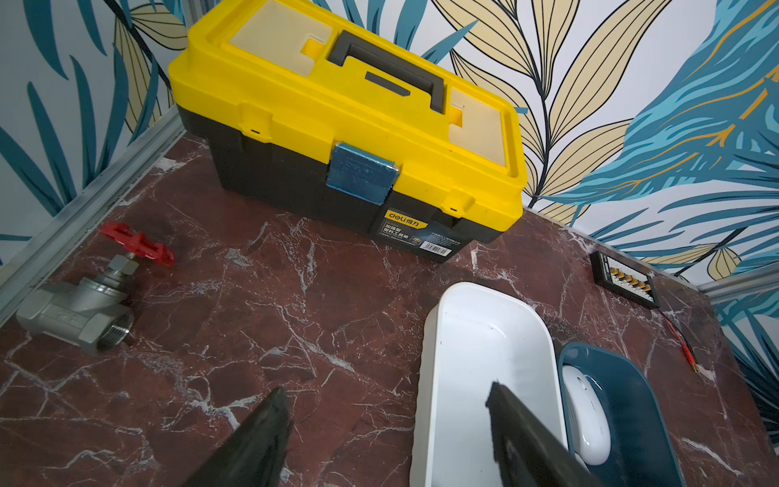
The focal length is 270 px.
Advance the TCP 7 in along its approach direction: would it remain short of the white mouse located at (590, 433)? No.
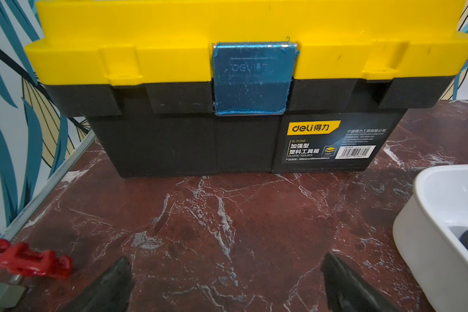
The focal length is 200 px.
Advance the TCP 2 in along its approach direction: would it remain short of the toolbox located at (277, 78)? Yes.
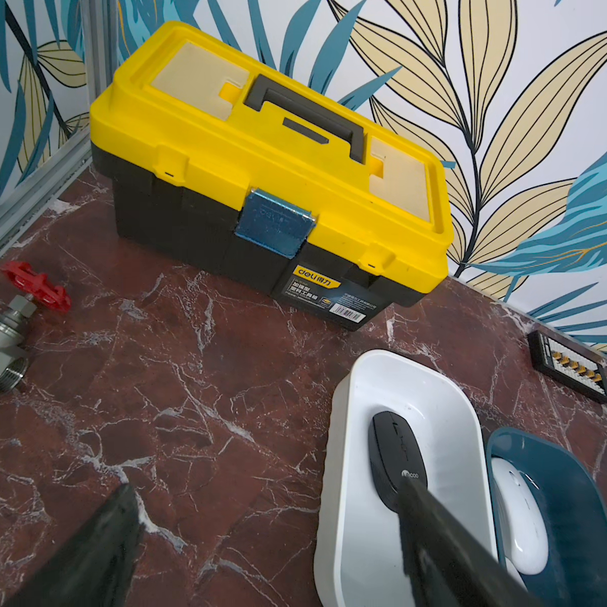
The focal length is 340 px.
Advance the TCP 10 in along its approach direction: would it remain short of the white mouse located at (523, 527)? No.
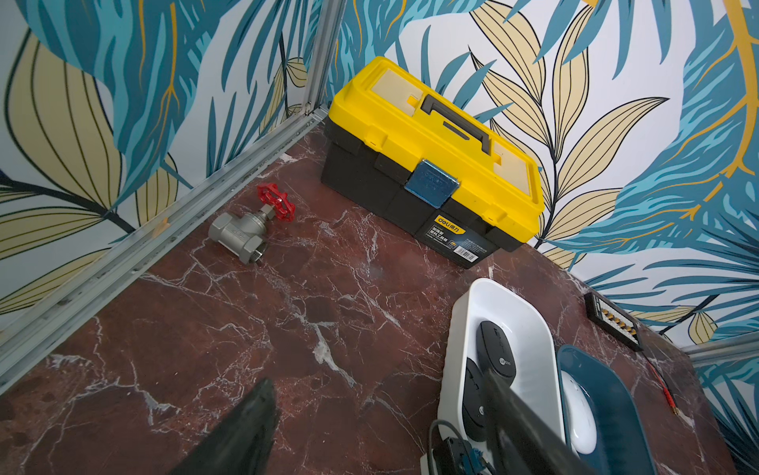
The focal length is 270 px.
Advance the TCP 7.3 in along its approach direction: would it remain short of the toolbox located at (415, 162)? Yes.
